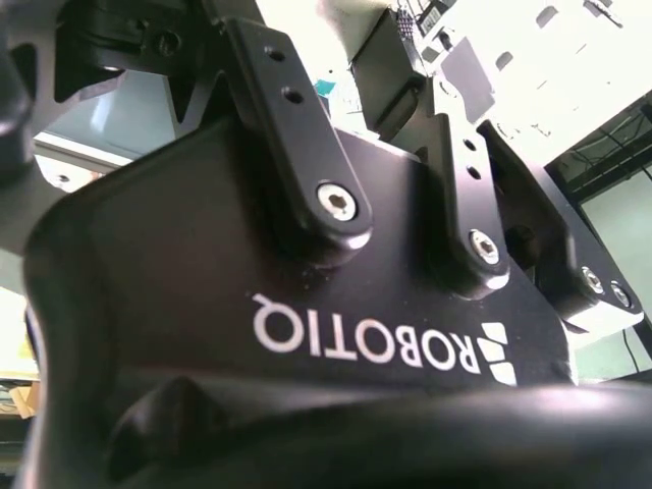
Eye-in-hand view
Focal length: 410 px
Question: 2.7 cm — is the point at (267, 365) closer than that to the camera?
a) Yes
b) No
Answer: b) No

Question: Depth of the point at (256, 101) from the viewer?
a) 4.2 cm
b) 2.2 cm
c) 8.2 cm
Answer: c) 8.2 cm

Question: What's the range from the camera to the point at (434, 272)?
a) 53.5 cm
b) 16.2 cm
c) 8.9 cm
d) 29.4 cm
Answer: c) 8.9 cm

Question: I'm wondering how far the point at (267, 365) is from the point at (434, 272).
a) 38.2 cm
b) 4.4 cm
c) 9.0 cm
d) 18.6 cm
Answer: b) 4.4 cm

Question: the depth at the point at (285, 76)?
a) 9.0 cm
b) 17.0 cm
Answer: a) 9.0 cm

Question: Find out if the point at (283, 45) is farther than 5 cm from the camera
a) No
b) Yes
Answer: b) Yes

